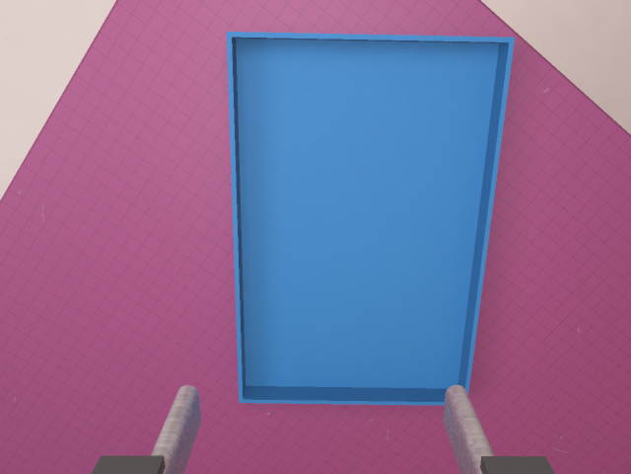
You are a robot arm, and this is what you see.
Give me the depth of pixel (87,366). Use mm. I'd estimate 463 millimetres.
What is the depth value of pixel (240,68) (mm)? 381 millimetres or so.
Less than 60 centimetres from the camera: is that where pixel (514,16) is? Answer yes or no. No
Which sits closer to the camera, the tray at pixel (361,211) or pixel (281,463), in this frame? Should be the tray at pixel (361,211).
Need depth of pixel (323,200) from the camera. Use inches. 16.3 inches from the camera.
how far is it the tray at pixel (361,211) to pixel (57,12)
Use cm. They're about 94.4 centimetres apart.
